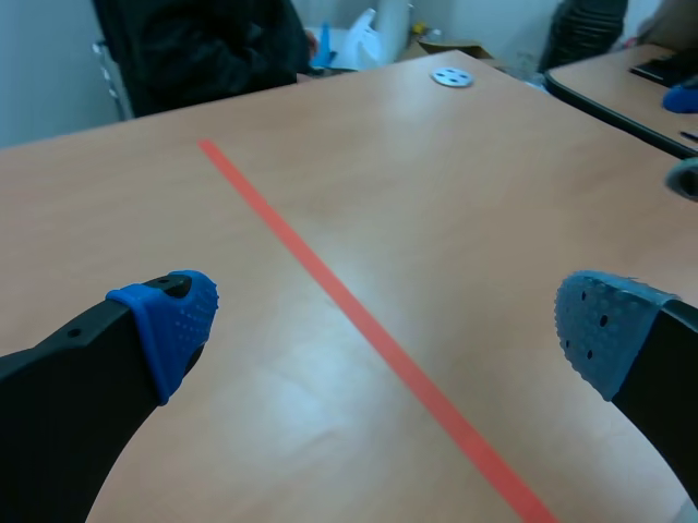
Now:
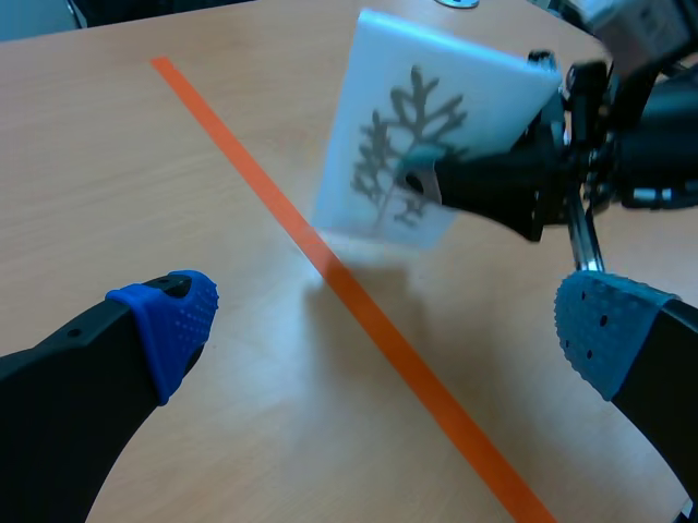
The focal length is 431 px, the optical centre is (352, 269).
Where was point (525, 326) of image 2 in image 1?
[529, 362]
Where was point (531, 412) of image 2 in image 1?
[540, 437]
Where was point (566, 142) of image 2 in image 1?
moved
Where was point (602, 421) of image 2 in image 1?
[603, 443]
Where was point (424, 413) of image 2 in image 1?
[446, 439]
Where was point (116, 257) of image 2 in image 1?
hidden
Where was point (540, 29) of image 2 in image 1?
[528, 103]
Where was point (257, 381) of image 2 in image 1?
[302, 414]
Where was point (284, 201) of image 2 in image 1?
[315, 259]
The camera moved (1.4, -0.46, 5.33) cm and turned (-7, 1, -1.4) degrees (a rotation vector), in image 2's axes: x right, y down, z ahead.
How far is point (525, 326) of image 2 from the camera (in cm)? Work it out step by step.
Match in image 1: (529, 362)
Lens distortion: small
With the camera's turn undone = (529, 362) rotated by (7, -1, 1.4) degrees = (515, 312)
Disparity in y = 312 - 326 = -14 px
Pixels from centre = 312 - 269 = 43 px
Depth = (focal length * move down - pixels from centre * move ahead) / disparity = (431 * (-0.46) - 43 * 5.33) / (-14) = (-198.26 - 229.19) / (-14) = -427.45 / (-14) = 30.5 cm
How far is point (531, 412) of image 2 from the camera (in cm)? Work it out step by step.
Match in image 1: (540, 437)
Lens distortion: small
With the camera's turn undone = (540, 437) rotated by (7, -1, 1.4) degrees = (521, 382)
Disparity in y = 382 - 412 = -30 px
Pixels from centre = 382 - 269 = 113 px
Depth = (focal length * move down - pixels from centre * move ahead) / disparity = (431 * (-0.46) - 113 * 5.33) / (-30) = (-198.26 - 602.29) / (-30) = -800.55 / (-30) = 26.7 cm
